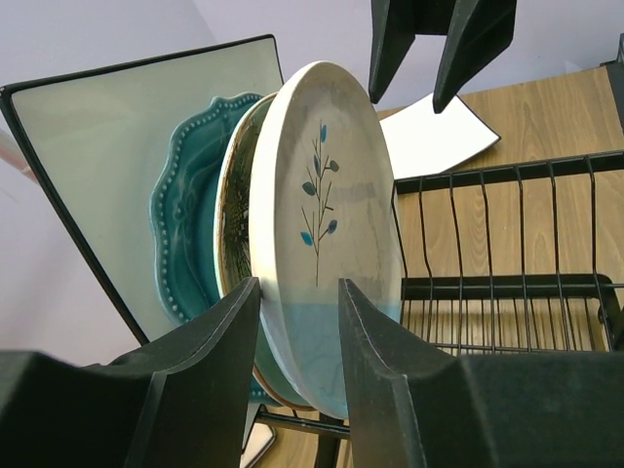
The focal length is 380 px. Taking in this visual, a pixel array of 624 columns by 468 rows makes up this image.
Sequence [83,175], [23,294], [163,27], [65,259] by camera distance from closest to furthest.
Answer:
[83,175], [23,294], [65,259], [163,27]

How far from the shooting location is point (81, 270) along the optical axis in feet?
1.88

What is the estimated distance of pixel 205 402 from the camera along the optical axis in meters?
0.07

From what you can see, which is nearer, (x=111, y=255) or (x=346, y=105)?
(x=111, y=255)

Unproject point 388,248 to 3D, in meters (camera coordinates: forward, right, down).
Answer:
(0.314, 0.061, 0.008)

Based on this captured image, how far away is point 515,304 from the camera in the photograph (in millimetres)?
448

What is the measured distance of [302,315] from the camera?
0.19 meters

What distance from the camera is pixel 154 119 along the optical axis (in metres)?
0.20

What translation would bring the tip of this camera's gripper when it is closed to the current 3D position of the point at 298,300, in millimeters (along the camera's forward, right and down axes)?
(37, -1, 11)

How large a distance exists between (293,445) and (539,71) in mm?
788

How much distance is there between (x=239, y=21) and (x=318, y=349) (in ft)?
2.64

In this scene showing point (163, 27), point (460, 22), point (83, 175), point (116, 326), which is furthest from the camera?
point (163, 27)

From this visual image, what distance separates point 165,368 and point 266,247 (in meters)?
0.09

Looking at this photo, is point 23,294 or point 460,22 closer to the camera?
point 460,22

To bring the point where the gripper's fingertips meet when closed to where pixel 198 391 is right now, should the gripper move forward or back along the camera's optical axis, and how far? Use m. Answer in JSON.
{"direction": "back", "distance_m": 0.080}

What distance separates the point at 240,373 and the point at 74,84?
0.15 meters

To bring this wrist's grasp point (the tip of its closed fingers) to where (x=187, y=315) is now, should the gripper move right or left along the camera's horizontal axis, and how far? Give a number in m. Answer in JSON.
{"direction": "left", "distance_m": 0.056}

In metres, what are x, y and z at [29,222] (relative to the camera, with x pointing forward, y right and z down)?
(0.515, -0.389, -0.022)

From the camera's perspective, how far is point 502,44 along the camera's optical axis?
0.26 metres

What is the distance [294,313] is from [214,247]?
4.8 cm

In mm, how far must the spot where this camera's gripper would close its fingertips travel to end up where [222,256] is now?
41

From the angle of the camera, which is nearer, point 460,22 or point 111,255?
point 111,255

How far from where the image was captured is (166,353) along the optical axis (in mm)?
77

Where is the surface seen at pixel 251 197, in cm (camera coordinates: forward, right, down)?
(16.1, -2.7, -1.7)

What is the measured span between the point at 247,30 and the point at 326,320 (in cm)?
78.6

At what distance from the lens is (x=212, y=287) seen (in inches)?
8.00

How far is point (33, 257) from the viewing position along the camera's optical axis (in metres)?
0.52
